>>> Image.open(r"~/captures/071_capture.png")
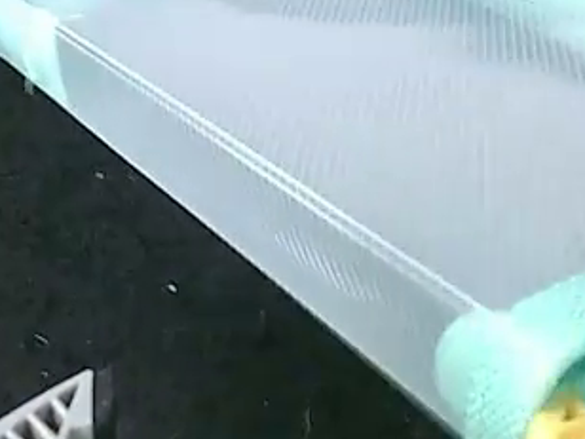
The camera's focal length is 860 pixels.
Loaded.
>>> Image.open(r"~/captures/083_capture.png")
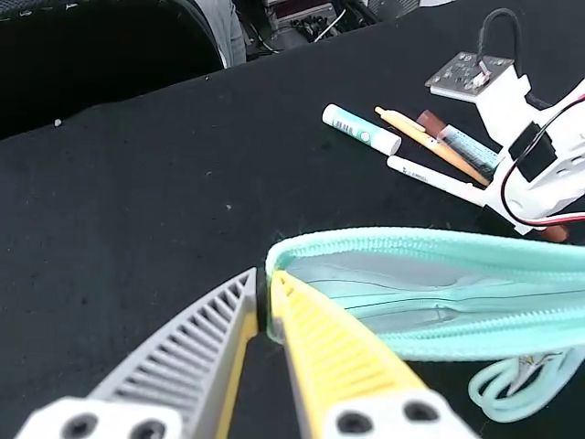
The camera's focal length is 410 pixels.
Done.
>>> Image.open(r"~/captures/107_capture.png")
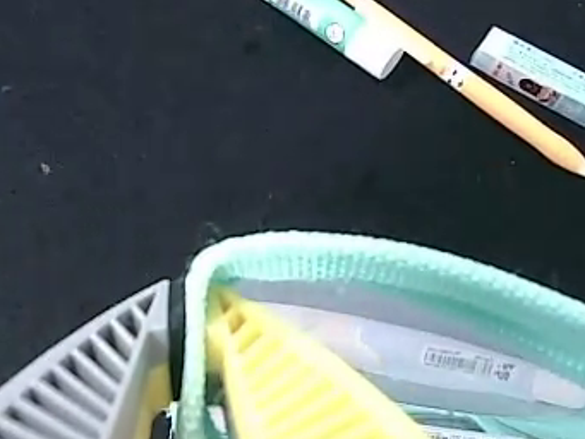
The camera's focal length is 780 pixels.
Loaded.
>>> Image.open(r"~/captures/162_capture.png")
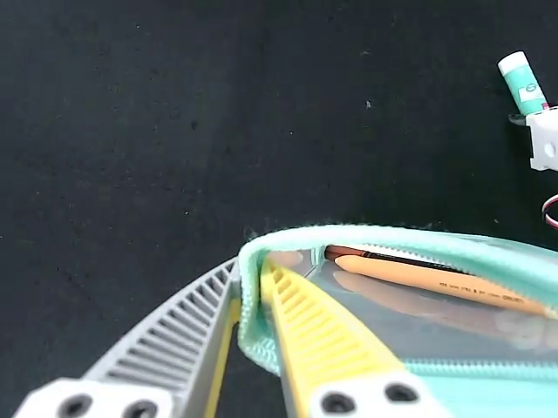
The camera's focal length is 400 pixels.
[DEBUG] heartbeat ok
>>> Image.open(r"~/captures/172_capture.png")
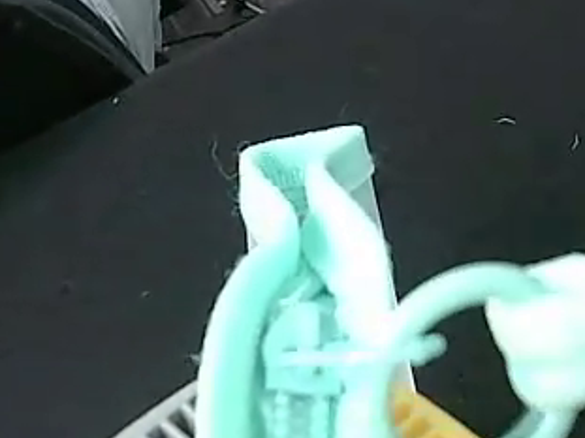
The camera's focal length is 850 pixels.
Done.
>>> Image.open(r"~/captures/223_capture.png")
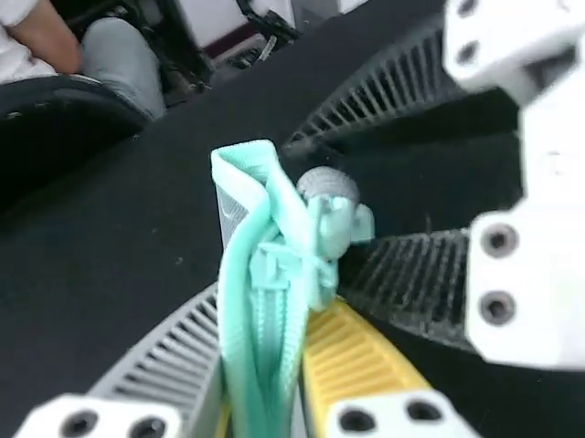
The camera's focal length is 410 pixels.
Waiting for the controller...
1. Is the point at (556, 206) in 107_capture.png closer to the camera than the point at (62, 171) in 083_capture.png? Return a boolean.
True
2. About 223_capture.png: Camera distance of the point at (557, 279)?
2.4 inches
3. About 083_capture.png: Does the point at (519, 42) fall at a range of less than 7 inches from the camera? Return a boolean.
False
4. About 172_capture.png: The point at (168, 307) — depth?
13.9 inches
